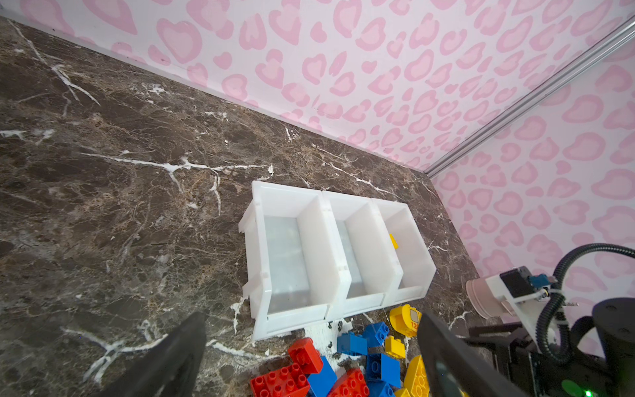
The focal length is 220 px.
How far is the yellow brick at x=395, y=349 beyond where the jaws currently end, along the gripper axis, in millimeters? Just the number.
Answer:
164
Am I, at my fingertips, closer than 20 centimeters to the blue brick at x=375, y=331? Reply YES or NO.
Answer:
NO
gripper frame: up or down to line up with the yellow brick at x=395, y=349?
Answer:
down
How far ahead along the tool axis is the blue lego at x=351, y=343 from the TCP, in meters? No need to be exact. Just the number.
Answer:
0.13
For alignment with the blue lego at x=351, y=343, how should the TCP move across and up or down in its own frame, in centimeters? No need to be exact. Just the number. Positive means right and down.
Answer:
6, 23
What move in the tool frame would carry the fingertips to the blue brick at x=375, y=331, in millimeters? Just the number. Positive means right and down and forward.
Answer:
102, 244, 159
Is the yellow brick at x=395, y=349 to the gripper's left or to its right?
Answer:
right
